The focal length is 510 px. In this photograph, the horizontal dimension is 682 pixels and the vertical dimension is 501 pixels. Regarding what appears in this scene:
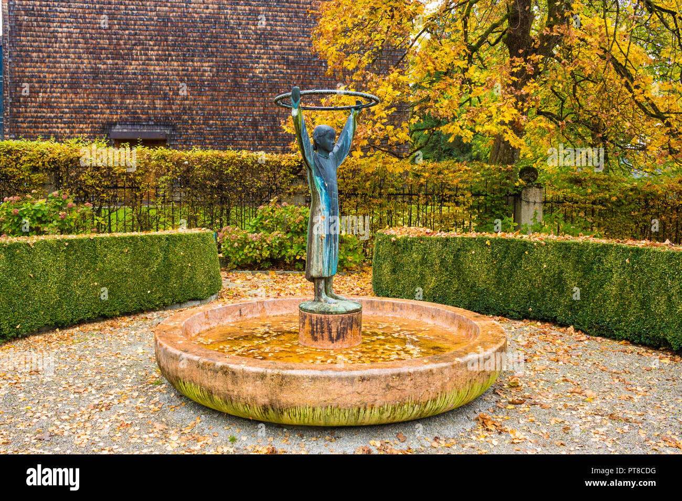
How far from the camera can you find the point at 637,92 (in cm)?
1055

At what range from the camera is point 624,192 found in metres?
11.9

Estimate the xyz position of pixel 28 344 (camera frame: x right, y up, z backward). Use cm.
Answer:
(-433, -130, -712)

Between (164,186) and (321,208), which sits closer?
(321,208)

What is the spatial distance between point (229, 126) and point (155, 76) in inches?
123

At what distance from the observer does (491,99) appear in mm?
12492

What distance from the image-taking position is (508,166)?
12500 millimetres

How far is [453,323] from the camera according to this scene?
21.3 ft

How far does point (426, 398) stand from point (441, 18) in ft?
32.2

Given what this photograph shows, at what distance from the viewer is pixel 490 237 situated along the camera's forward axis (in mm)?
8867

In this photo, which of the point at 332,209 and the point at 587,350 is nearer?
the point at 332,209

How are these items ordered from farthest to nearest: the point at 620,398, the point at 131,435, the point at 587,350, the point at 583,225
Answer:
the point at 583,225 → the point at 587,350 → the point at 620,398 → the point at 131,435

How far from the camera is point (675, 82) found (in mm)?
11328

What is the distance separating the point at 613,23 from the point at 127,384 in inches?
578

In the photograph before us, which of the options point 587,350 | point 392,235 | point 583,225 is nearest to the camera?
point 587,350

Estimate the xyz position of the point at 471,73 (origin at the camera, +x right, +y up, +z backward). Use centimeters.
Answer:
(311, 423, -1225)

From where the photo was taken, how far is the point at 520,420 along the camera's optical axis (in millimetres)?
4824

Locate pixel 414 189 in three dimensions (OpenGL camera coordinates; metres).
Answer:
(1.86, 1.55, -13.09)

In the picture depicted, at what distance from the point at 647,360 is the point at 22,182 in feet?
40.6

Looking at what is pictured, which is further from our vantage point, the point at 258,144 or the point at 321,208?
the point at 258,144

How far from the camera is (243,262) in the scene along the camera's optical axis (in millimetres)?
12289

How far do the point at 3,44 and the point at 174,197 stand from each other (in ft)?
33.8

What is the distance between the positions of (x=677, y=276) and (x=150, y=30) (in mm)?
17853
